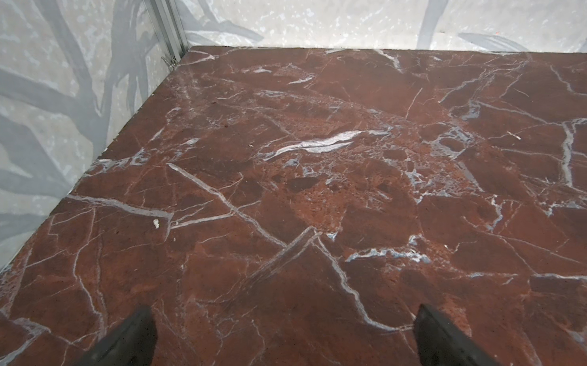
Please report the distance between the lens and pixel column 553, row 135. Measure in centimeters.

25.1 centimeters

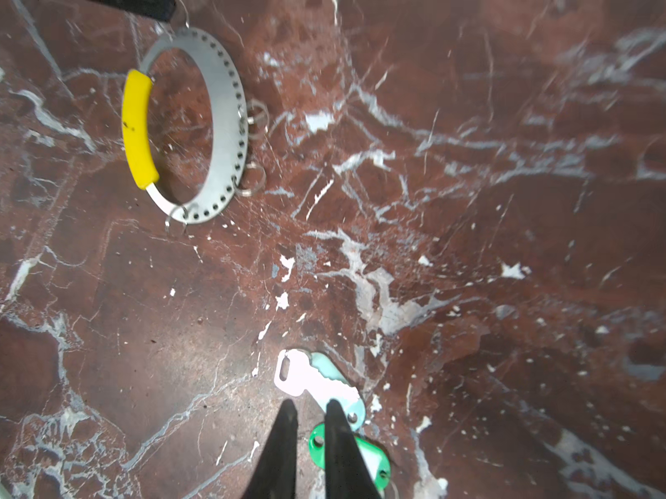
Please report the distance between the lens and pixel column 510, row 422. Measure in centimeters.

16.6 centimeters

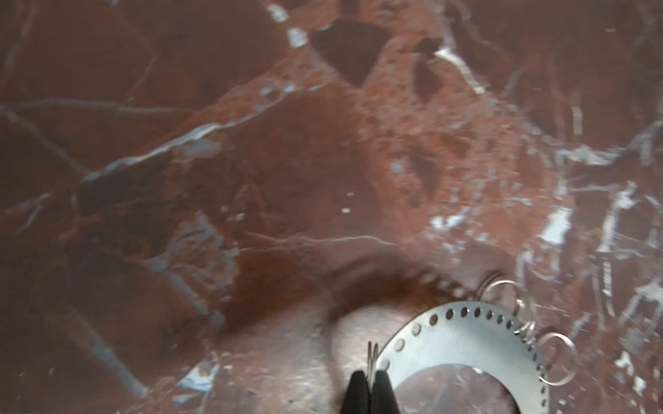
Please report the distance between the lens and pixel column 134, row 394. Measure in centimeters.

11.7 centimeters

